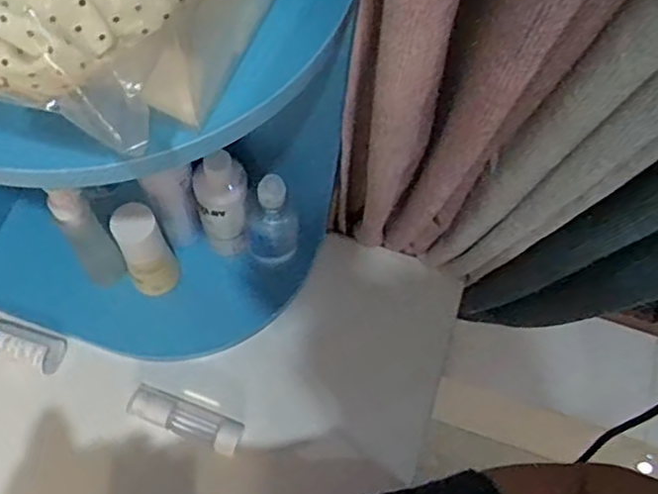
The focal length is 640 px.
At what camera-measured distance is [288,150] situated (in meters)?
0.612

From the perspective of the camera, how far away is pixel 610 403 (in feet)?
3.622

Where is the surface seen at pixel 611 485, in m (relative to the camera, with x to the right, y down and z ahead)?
(0.176, 0.150, 0.413)

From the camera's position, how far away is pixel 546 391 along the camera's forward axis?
3.700 feet

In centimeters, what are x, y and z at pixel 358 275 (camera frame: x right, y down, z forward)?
(3.3, 3.3, 74.4)

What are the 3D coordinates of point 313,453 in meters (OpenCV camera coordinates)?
(-0.016, 0.209, 0.644)

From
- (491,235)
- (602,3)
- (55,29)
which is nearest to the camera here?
(55,29)

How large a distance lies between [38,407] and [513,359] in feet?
2.544

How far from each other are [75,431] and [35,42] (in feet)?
1.731

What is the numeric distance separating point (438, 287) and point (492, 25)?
46.1 centimetres

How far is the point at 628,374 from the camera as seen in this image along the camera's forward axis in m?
1.089

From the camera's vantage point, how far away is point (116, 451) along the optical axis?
0.644 metres

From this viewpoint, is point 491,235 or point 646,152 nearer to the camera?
point 646,152

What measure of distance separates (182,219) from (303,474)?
0.290m

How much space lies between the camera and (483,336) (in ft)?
3.645

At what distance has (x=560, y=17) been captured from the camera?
313 millimetres

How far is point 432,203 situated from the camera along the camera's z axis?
55.5 centimetres

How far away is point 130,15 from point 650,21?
22.9 cm

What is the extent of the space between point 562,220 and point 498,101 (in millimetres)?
151

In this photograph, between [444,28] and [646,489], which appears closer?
[444,28]

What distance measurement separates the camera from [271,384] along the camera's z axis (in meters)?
0.689

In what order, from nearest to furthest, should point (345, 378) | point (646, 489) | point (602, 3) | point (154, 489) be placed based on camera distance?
1. point (602, 3)
2. point (646, 489)
3. point (154, 489)
4. point (345, 378)

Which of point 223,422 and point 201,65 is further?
point 223,422
